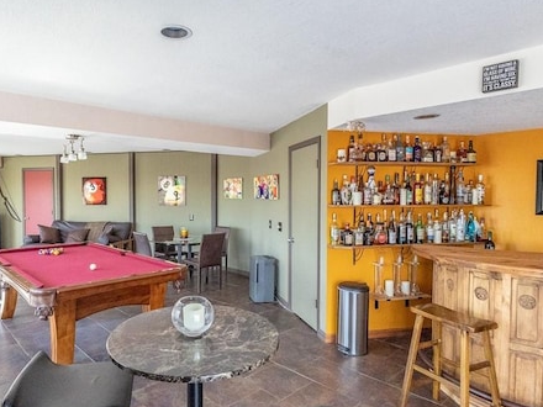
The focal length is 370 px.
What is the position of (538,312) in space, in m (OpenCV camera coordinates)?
(1.73, 0.72, 2.63)

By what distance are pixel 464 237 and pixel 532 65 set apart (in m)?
2.17

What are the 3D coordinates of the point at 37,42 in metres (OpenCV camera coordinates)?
(-1.45, -1.00, 2.14)

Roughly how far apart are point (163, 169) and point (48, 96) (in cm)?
415

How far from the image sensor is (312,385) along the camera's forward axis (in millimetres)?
3068

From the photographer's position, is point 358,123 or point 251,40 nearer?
point 251,40

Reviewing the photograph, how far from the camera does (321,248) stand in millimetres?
4027

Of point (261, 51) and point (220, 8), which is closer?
point (220, 8)

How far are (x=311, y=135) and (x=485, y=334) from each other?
99.5 inches

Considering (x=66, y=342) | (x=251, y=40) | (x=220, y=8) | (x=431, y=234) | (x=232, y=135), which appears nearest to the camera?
(x=220, y=8)

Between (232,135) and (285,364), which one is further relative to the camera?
(232,135)

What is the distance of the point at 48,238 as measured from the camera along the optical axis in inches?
272

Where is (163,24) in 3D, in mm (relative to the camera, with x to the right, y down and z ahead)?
(-600, -988, 1980)

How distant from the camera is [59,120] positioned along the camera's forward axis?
353cm

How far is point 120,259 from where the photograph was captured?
13.1 ft

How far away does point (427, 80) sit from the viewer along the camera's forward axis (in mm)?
2955

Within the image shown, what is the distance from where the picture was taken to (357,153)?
3803 millimetres

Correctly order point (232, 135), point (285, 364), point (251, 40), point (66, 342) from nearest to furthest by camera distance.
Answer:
1. point (251, 40)
2. point (66, 342)
3. point (285, 364)
4. point (232, 135)

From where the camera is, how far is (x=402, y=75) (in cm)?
304

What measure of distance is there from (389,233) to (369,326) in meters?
1.04

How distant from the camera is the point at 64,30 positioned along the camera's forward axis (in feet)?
6.54

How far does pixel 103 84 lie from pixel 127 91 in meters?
0.27

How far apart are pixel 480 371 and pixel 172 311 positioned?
7.64 feet
